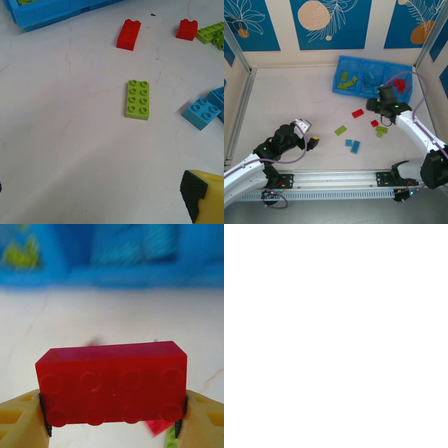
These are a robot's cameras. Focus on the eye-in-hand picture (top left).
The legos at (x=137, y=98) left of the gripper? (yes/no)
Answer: no
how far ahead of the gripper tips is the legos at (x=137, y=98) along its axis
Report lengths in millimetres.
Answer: 179 millimetres
